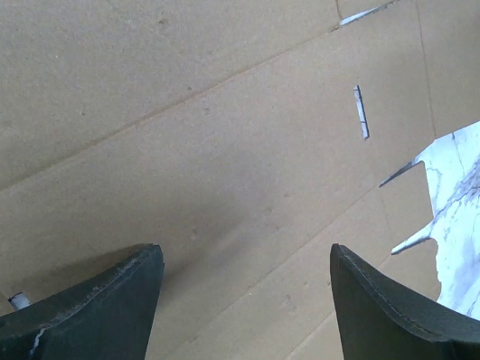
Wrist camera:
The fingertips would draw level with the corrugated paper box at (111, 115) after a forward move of 2.8 cm.
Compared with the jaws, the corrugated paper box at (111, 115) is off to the left.
